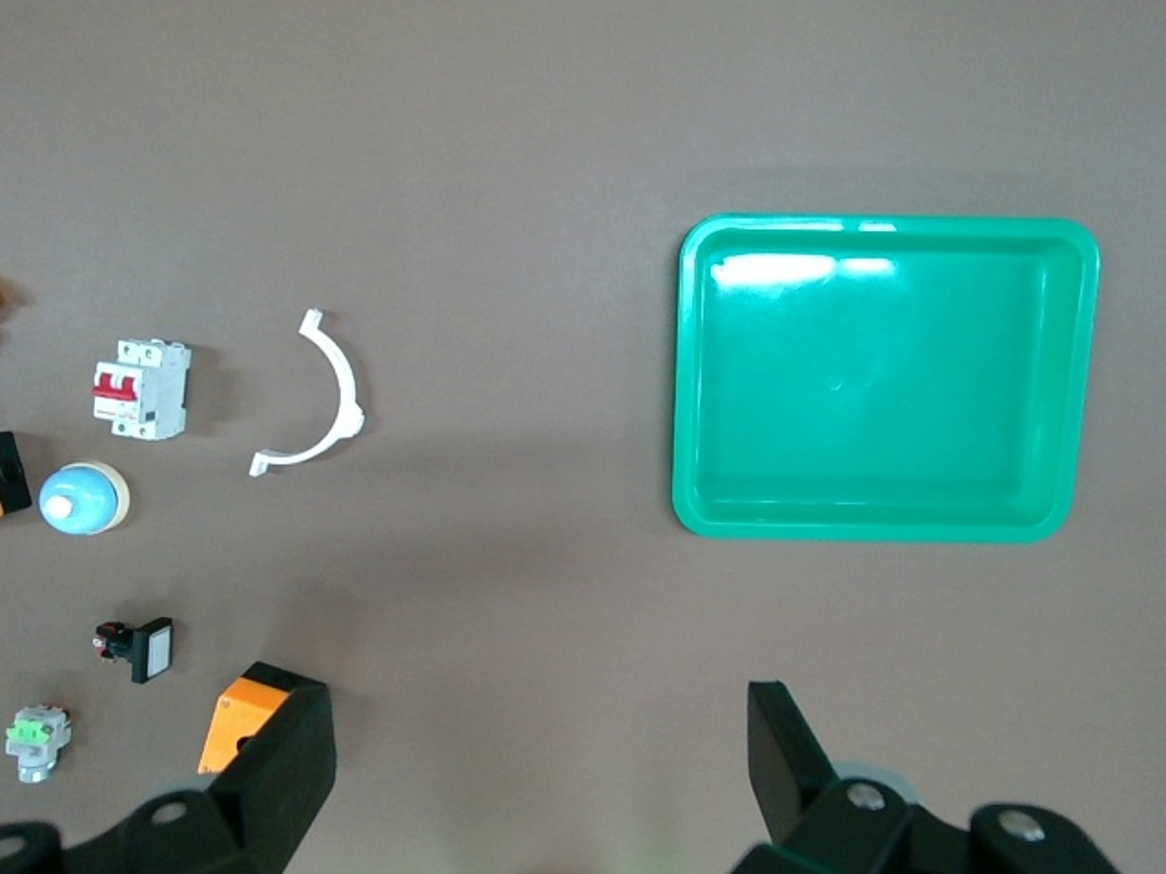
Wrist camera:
[request] Determine the vector, in cm, from the camera's origin to the small white arc clip, with components along x right, y down, z forward.
[reply] -20.0, -1.9, 59.6
